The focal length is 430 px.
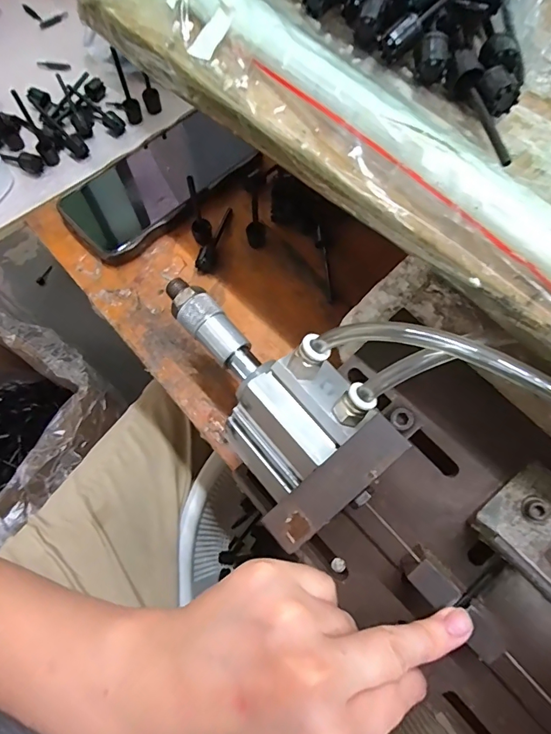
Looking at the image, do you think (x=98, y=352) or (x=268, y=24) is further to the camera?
(x=98, y=352)

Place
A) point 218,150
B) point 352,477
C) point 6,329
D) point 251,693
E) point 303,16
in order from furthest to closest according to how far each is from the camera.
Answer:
point 6,329
point 218,150
point 303,16
point 352,477
point 251,693

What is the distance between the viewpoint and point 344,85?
186 mm

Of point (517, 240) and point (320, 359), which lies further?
point (320, 359)

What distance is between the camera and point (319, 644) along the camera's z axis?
5.88 inches

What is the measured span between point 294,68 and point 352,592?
0.879ft

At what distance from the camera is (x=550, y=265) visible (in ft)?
0.514

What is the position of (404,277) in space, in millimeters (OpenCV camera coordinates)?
(83, -57, 275)

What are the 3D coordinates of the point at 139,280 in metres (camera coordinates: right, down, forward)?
(-0.105, -0.067, 0.333)

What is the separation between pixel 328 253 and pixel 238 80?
5.90 inches

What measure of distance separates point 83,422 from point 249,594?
473 millimetres

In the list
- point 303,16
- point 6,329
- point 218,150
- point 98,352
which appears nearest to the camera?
point 303,16

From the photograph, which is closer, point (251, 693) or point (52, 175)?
point (251, 693)

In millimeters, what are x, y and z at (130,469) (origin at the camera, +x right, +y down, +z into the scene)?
(-145, 103, 431)

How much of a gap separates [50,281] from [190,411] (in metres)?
1.037

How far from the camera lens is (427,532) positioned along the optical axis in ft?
0.775

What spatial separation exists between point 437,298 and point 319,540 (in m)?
0.163

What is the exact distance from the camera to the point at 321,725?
5.24 inches

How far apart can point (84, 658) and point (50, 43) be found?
53.4 centimetres

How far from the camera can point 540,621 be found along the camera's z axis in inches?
8.57

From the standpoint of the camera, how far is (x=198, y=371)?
308 millimetres

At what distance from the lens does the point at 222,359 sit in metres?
0.239

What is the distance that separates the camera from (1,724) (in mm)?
277
